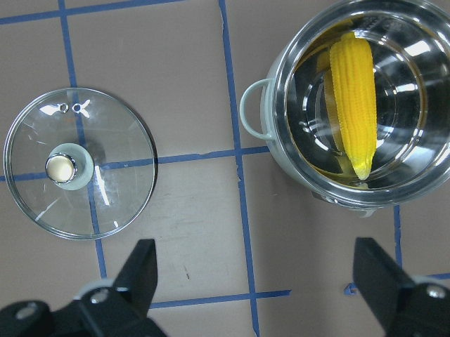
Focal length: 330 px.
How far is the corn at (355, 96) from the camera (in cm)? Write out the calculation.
Actual size ~ 18.6 cm
Endpoints: (348, 34), (365, 178)
Apparent size = sqrt((365 - 348)**2 + (178 - 34)**2) = 145 px
Distance = focal length * actual size / apparent size = 330 * 18.6 / 145 = 42.3 cm
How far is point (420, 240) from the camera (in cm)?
52.5
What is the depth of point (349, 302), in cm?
53.8
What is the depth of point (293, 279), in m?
0.534
